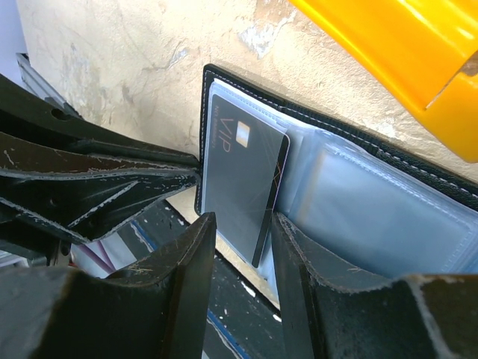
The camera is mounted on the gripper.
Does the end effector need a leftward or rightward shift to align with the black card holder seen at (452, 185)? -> right
